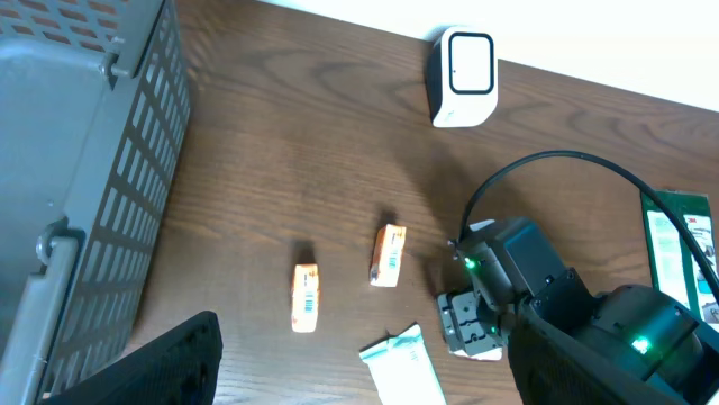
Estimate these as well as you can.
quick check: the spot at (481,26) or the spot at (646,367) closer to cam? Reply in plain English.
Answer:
Looking at the spot at (481,26) and the spot at (646,367), the camera sits closer to the spot at (646,367).
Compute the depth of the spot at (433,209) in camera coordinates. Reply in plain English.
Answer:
The distance between the lens and the spot at (433,209) is 0.532 m.
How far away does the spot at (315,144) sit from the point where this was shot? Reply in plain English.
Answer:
The depth of the spot at (315,144) is 0.510 m.
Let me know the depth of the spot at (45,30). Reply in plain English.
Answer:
Relative to the camera, the spot at (45,30) sits at a depth of 0.405 m.
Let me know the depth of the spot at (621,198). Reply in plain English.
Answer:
The spot at (621,198) lies at roughly 0.623 m from the camera.
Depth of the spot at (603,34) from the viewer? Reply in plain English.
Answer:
The spot at (603,34) sits 0.553 m from the camera.
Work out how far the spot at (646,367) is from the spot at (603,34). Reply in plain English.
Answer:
The straight-line distance between the spot at (646,367) and the spot at (603,34) is 0.531 m.
